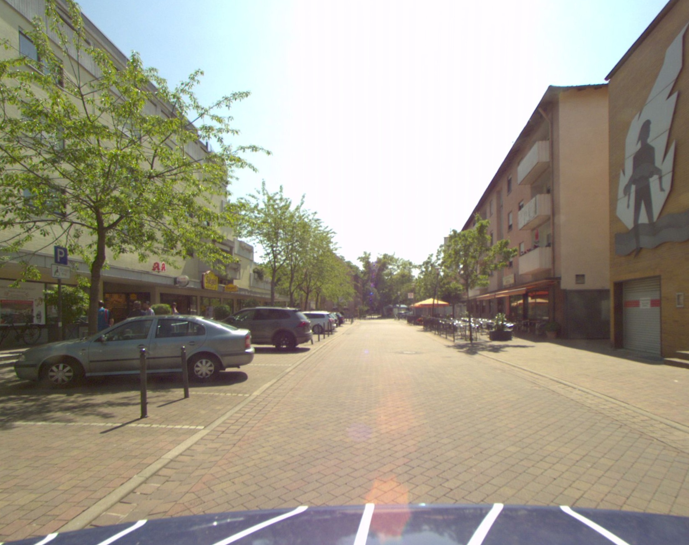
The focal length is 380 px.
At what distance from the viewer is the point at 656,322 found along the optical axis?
11269mm

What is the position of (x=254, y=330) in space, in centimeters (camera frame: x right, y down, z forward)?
(-320, 214, 1387)

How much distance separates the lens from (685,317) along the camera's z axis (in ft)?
31.5

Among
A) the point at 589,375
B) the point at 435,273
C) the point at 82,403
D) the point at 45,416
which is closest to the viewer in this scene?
the point at 45,416

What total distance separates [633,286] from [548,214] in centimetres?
807

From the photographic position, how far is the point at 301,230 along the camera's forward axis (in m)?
27.2

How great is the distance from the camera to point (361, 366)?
11.1m

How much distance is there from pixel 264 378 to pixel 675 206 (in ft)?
39.7

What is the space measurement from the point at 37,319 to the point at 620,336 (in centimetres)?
2187

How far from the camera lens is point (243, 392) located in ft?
25.5

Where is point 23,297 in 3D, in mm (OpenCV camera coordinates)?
(-11770, 1007, 14877)

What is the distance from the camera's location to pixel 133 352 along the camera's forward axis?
7781 mm

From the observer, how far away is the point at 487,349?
15415mm

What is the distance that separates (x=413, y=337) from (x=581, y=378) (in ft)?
45.6

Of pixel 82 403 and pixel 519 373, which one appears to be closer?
pixel 82 403

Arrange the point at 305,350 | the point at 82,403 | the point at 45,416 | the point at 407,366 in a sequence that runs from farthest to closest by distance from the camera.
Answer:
the point at 305,350 → the point at 407,366 → the point at 82,403 → the point at 45,416

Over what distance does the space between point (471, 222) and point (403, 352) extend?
36181 mm

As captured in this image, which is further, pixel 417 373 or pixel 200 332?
pixel 417 373

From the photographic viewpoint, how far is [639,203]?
11870 mm

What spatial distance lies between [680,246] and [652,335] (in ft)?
10.3

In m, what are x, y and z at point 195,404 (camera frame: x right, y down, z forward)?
(-2.66, 2.40, 6.83)

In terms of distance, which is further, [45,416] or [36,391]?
[36,391]

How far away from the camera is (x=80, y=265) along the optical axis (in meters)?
14.8
